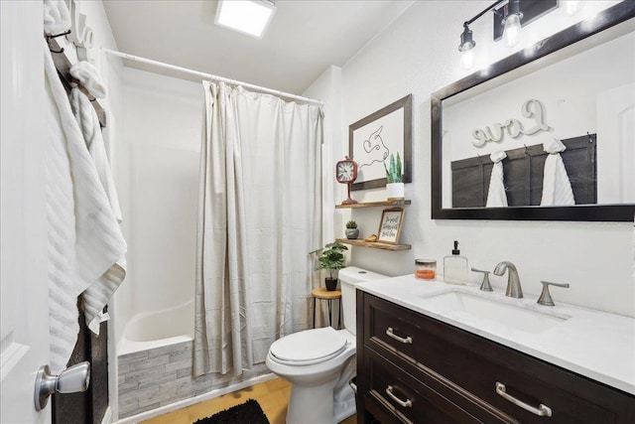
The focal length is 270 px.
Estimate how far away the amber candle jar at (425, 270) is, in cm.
140.7
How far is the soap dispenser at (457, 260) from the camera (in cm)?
129.3
